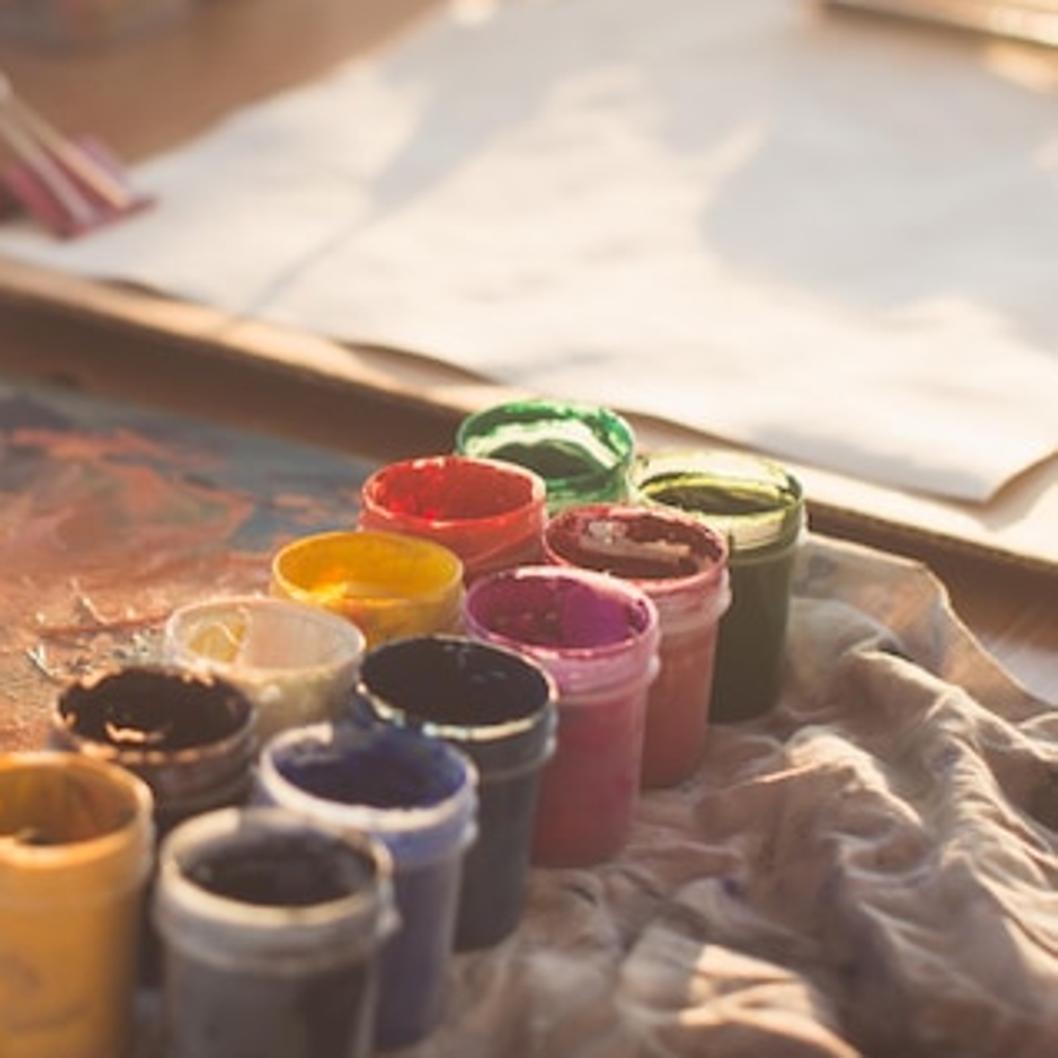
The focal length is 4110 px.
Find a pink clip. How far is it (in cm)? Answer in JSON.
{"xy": [44, 161], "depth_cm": 98.6}
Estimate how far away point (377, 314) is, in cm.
93.6
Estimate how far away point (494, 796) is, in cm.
71.1
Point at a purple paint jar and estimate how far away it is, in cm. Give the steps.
Position in the image: (404, 826)
Opposite edges: (351, 723), (440, 1016)
Size in pixels = sqrt((440 - 351)^2 + (1016 - 723)^2) = 306 px
Actual size ≈ 5.2 cm
Depth = focal length * actual size / size in pixels = 4110 * 5.2 / 306 = 69.8 cm
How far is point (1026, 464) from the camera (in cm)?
85.5
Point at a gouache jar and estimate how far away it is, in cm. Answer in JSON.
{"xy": [38, 916], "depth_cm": 67.7}
